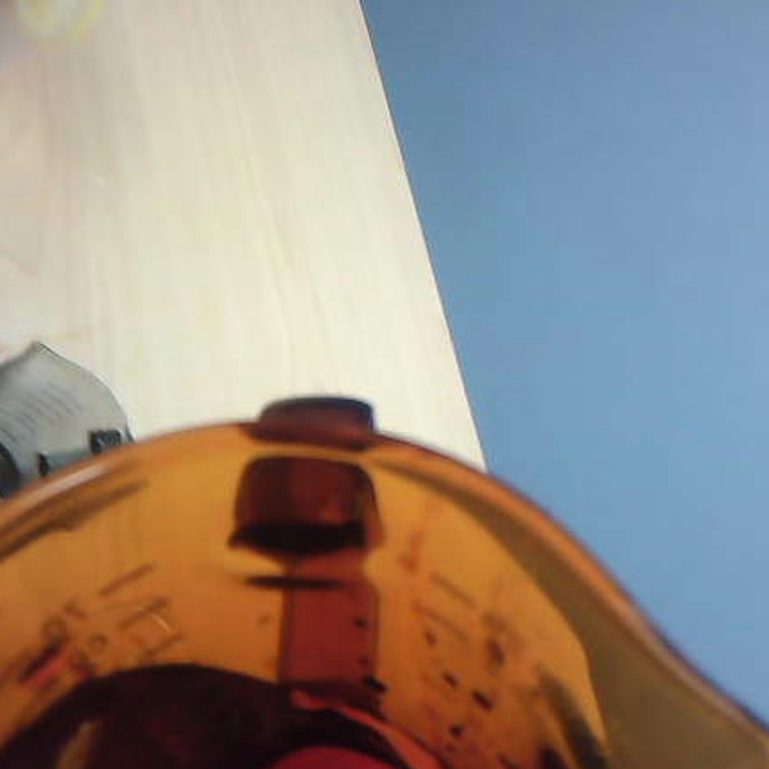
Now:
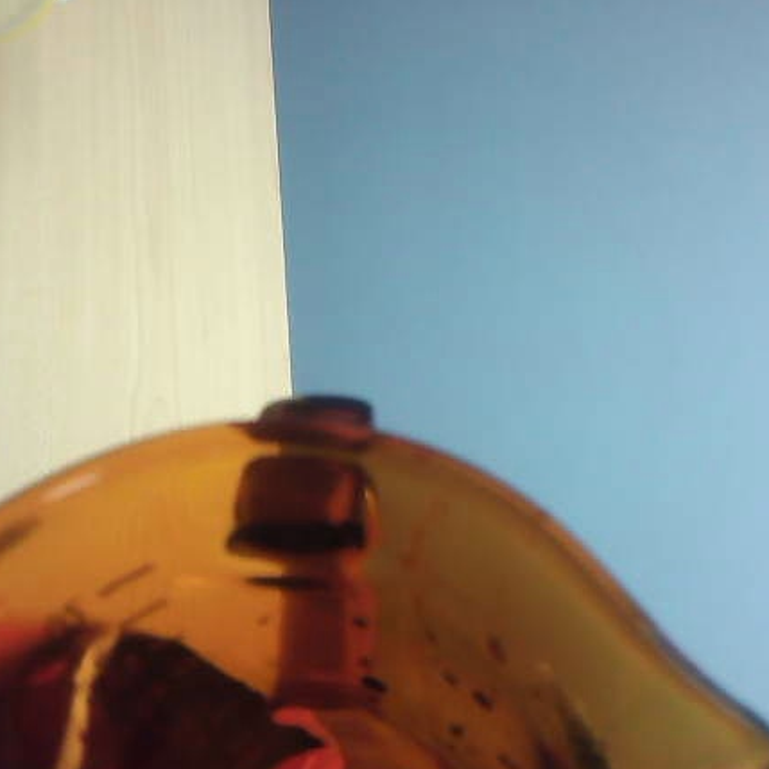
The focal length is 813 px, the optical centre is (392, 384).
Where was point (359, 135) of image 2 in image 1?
[469, 86]
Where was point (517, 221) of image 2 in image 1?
[656, 123]
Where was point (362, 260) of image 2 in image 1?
[499, 212]
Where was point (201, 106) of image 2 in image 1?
[306, 98]
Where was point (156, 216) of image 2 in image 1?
[281, 209]
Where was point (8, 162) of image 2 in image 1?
[125, 181]
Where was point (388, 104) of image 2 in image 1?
[492, 46]
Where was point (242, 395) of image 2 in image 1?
[404, 372]
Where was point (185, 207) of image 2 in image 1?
[308, 197]
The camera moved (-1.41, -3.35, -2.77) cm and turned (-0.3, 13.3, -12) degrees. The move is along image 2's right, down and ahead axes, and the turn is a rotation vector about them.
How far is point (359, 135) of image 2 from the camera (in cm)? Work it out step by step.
Match in image 1: (469, 86)
Lens distortion: small
Without the rotation = (469, 86) rotated by (0.3, -13.3, 12) degrees = (342, 85)
Parallax in y = 85 - 135 = -50 px
Pixels from centre = 85 - 384 = -299 px
Depth = (focal length · move down - pixels from centre · move ahead) / parallax = (813 · (-3.35) - (-299) · (-2.77)) / (-50) = (-2723.55 - 828.23) / (-50) = -3551.78 / (-50) = 71.0 cm
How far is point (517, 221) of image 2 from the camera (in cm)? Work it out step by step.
Match in image 1: (656, 123)
Lens distortion: small
Without the rotation = (656, 123) rotated by (0.3, -13.3, 12) degrees = (506, 171)
Parallax in y = 171 - 221 = -50 px
Pixels from centre = 171 - 384 = -213 px
Depth = (focal length · move down - pixels from centre · move ahead) / parallax = (813 · (-3.35) - (-213) · (-2.77)) / (-50) = (-2723.55 - 590.01) / (-50) = -3313.56 / (-50) = 66.3 cm
